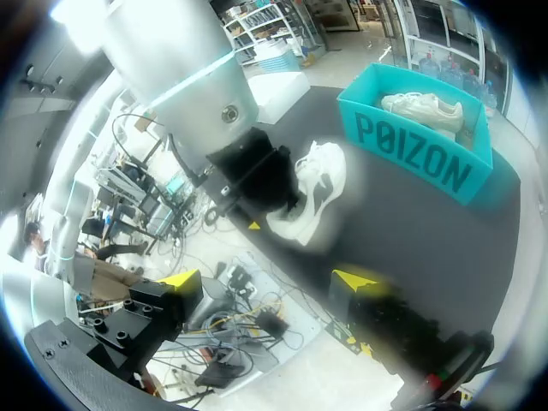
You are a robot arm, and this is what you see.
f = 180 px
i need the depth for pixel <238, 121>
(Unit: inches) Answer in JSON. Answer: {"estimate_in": 5.7}
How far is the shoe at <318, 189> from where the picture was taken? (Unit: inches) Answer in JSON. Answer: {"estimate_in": 15.2}
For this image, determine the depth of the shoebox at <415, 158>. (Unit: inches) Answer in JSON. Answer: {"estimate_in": 12.0}
